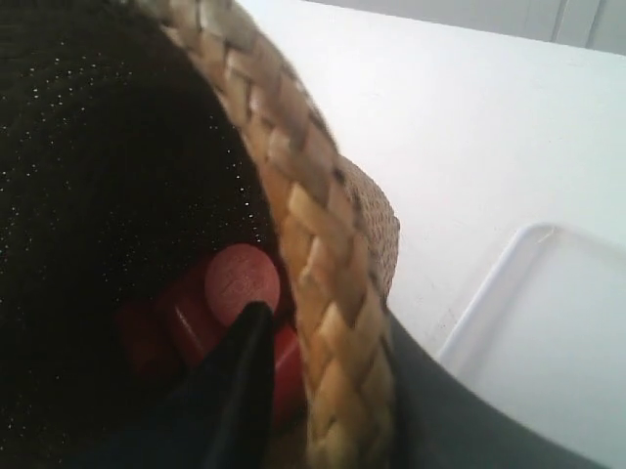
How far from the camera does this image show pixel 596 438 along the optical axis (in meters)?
0.312

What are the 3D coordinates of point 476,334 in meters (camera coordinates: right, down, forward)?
(0.124, 0.091, 0.365)

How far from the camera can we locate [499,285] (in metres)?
0.385

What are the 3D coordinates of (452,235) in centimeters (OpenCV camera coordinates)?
(12.2, 2.0, 41.9)

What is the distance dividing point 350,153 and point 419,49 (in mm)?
182

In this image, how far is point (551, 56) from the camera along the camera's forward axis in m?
0.537

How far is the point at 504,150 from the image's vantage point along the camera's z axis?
1.529 feet

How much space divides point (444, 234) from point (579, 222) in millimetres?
110

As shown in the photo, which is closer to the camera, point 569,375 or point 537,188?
point 569,375

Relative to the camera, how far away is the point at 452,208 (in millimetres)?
436

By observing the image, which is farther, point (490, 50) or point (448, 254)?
point (490, 50)

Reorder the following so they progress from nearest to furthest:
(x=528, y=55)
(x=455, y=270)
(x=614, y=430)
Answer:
(x=614, y=430) < (x=455, y=270) < (x=528, y=55)

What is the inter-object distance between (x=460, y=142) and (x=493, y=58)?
0.448ft

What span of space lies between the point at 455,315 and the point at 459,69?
11.81 inches

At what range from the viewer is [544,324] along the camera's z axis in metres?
0.361

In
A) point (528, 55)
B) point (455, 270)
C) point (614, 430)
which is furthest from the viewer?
point (528, 55)

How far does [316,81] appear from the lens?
574mm

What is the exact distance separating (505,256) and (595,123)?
0.181 metres

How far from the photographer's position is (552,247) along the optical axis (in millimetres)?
398

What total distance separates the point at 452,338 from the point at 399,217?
12.0cm

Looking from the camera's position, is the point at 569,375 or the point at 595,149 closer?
the point at 569,375

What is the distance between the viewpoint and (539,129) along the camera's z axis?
1.561 feet

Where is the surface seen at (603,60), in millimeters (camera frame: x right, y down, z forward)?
(312, -164, 521)
